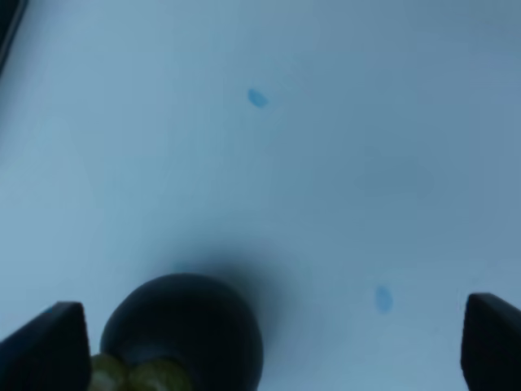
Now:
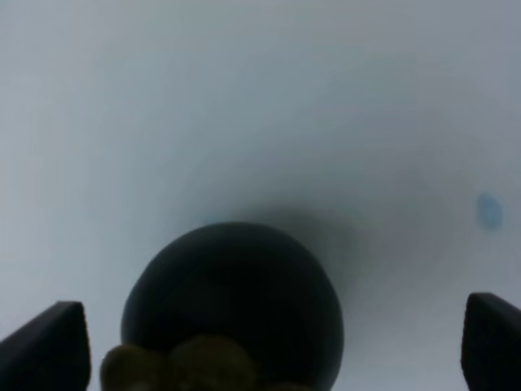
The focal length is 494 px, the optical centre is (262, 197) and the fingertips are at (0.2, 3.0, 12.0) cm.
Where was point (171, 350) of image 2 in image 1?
[135, 366]
